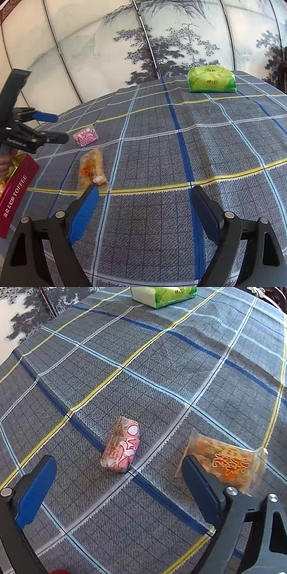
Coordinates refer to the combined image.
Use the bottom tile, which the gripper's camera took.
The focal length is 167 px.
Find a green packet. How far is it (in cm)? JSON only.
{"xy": [164, 288], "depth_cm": 26.6}
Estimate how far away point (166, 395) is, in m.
0.200
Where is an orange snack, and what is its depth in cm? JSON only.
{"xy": [226, 462], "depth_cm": 13.2}
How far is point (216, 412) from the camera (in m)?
0.176
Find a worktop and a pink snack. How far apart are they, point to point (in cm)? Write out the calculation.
Worktop: pixel (175, 362), depth ≈ 22.5 cm
Pink snack: pixel (122, 455), depth ≈ 14.7 cm
Difference in the image plane ≈ 13.5 cm
Depth difference = 22.5 − 14.7 = 7.8 cm
Total distance = √(difference in the image plane² + depth difference²) = √(13.5² + 7.8²) = 15.6 cm
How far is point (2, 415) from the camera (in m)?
0.248
